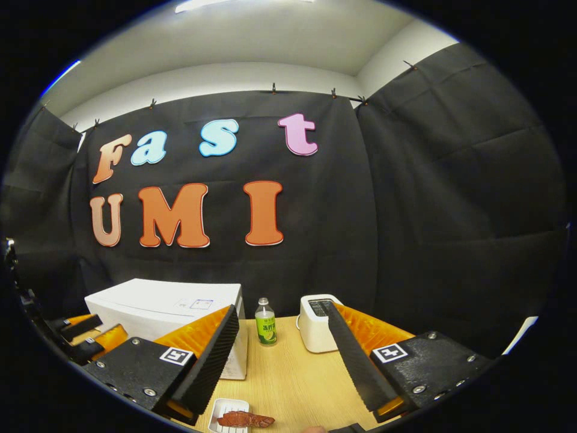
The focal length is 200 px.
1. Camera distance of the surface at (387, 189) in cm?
87.0 cm
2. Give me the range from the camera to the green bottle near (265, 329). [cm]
49.6 cm
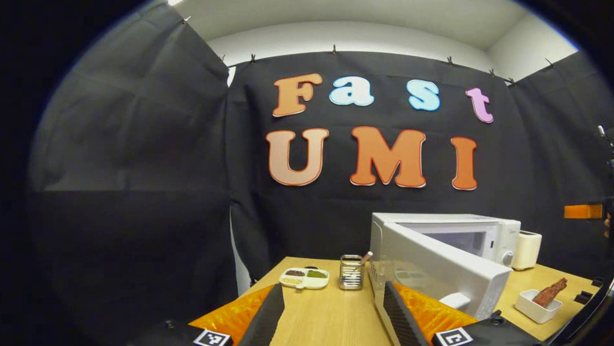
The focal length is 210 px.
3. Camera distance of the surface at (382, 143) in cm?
90.8 cm
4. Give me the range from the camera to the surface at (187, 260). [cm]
67.5 cm
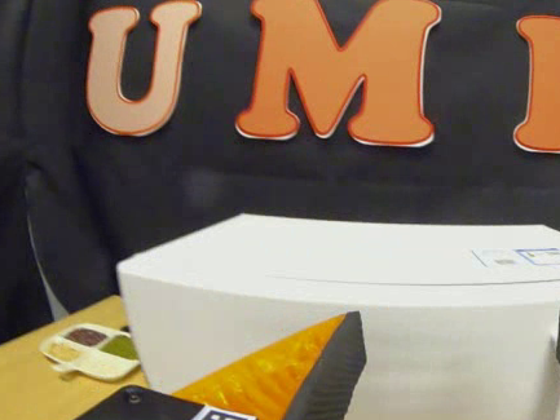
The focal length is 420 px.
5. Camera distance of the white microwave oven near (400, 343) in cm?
22.9 cm
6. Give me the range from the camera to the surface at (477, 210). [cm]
68.4 cm
